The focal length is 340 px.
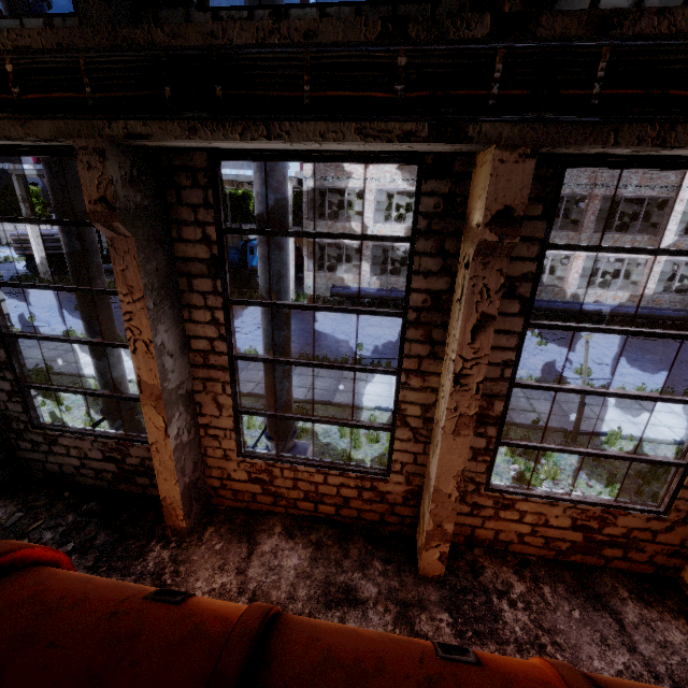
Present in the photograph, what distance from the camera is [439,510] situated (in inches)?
207

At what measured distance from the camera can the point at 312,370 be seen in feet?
46.8

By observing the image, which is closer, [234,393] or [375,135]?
[375,135]

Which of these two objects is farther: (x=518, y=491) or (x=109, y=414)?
(x=109, y=414)

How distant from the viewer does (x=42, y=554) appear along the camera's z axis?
421cm

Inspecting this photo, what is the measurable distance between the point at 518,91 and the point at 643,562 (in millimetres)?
7654

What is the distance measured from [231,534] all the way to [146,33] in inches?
286

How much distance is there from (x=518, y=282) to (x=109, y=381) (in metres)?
8.36

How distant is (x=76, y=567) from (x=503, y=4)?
9821mm

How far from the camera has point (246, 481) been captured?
6730 mm

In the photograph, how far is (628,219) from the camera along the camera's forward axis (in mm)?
45969

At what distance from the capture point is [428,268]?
4.78 m

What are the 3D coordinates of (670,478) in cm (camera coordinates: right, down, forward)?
(534, 221, 563)

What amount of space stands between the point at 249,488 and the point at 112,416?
3838 mm

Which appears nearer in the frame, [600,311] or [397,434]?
[397,434]

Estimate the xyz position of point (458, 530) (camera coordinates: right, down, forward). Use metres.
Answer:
(2.12, 3.45, 6.36)

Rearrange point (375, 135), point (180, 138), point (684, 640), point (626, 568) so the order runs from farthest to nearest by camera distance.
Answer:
point (626, 568)
point (684, 640)
point (180, 138)
point (375, 135)

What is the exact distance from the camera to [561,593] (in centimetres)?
573

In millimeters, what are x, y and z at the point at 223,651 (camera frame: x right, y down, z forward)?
(-1058, 2695, 3010)

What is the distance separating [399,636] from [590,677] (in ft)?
5.78

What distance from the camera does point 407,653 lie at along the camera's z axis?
3217 mm

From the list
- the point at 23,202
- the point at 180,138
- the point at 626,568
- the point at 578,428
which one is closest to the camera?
the point at 180,138

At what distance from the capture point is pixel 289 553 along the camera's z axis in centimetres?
606
